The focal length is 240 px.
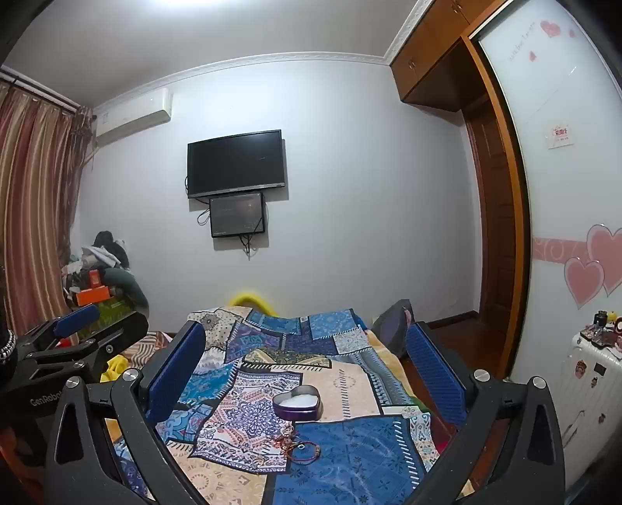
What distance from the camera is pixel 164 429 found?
0.31 meters

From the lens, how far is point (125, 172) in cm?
158.2

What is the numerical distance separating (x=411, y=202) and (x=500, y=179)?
0.84m

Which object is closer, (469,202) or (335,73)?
(335,73)

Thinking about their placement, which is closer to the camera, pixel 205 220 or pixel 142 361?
pixel 142 361

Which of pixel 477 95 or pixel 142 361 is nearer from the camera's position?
pixel 142 361

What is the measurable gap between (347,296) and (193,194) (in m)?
1.38

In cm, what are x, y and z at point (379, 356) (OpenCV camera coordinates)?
(25.9, 33.8, 73.8)

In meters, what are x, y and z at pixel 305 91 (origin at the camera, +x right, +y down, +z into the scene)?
(0.019, -1.343, 1.617)

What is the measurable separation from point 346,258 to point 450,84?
1.65 metres

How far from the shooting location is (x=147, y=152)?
158.3 cm

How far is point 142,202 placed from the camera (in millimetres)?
1619

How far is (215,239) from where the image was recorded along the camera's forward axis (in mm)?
1687

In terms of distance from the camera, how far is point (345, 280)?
1763mm

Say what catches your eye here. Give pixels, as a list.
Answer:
- red bracelet (306, 451)

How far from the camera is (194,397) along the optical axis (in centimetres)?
44.2

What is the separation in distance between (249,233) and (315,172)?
652 millimetres

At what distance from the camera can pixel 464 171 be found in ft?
5.73
